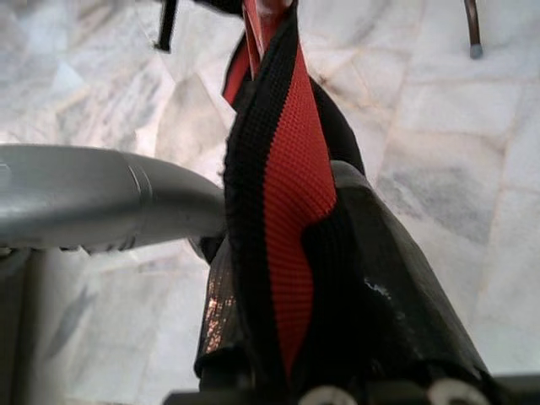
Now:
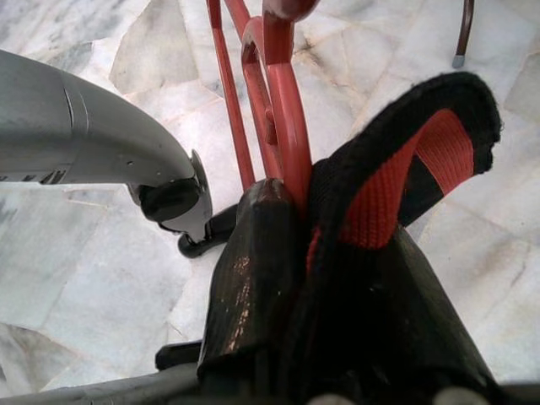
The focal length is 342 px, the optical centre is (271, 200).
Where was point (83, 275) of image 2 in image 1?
[164, 342]
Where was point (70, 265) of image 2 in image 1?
[151, 334]
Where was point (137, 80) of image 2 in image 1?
[178, 153]
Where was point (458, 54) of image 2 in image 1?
[473, 45]
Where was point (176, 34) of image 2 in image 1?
[204, 104]
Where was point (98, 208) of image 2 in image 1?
[166, 276]
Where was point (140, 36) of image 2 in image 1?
[174, 115]
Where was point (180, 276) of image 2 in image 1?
hidden
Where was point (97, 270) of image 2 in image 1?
[176, 334]
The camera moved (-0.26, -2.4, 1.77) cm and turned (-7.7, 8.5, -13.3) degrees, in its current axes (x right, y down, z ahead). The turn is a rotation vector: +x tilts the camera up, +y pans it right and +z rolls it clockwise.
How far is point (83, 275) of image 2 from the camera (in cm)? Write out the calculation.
Same point in image 1: (164, 342)
Lens distortion: small
With the camera's turn undone = (164, 342) rotated by (7.7, -8.5, 13.3) degrees = (85, 264)
Shift in y = 264 − 275 = -11 px
Pixels from centre = 264 − 200 = 64 px
Depth = (focal length × move down − pixels from centre × move ahead) ÷ shift = (342 × (-2.4) − 64 × 1.77) ÷ (-11) = (-820.8 − 113.28) ÷ (-11) = -934.08 ÷ (-11) = 84.9 cm
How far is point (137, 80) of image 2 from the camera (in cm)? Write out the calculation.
Same point in image 1: (178, 153)
Lens distortion: small
With the camera's turn undone = (178, 153) rotated by (7.7, -8.5, 13.3) degrees = (137, 73)
Shift in y = 73 − 80 = -7 px, too small to triangulate
Depth ≈ 98.8 cm
